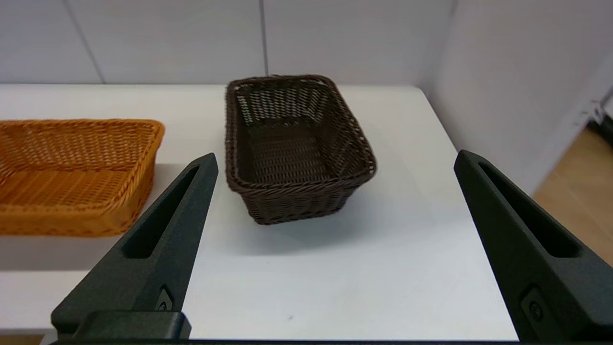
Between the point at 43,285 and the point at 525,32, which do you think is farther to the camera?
the point at 525,32

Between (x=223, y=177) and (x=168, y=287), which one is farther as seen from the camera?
(x=223, y=177)

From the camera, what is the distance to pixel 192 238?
0.318 ft

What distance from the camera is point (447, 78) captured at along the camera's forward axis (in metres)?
0.681

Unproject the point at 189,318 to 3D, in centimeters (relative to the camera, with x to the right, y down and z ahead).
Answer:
(-13.2, 16.2, 34.6)

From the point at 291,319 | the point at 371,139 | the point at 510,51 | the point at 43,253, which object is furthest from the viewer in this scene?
the point at 371,139

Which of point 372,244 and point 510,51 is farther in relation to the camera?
point 510,51

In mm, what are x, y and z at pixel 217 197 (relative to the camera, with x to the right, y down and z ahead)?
(-142, 36, 489)

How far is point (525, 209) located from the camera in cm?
9.2

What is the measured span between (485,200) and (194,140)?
0.577m

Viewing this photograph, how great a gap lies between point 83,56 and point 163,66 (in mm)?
179

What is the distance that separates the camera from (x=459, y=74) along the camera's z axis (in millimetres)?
632

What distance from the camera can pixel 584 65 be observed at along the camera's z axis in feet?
1.177

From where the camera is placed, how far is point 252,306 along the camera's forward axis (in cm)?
35.7

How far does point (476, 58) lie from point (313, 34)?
1.083 ft

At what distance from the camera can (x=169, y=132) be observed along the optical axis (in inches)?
24.40

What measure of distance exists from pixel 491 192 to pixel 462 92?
60.7cm

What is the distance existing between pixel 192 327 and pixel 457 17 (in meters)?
0.720

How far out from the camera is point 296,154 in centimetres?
55.9

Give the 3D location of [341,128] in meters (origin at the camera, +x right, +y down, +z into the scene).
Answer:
(0.055, -0.075, 0.504)

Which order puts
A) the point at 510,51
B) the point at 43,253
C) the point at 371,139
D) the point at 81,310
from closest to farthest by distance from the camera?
the point at 81,310 < the point at 43,253 < the point at 510,51 < the point at 371,139

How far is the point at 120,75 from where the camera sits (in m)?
0.745

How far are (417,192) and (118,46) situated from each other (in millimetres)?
709
